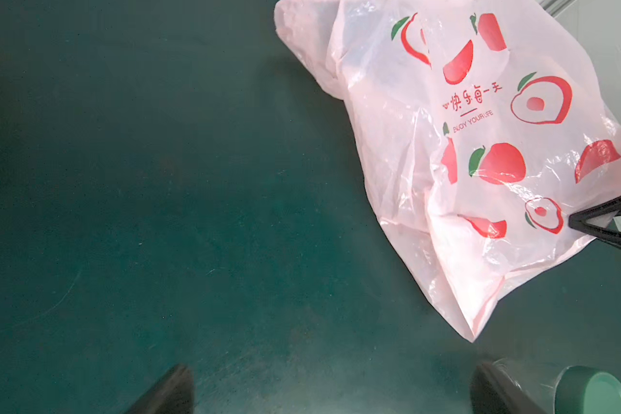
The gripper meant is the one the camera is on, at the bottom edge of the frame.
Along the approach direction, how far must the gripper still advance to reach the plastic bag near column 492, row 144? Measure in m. 0.320 m
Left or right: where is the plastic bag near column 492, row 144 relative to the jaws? Right
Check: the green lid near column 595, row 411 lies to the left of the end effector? No
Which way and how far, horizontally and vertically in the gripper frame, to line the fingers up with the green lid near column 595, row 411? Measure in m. Right by 0.225 m; down by 0.182 m
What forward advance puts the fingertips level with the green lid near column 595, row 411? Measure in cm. 10.8 cm
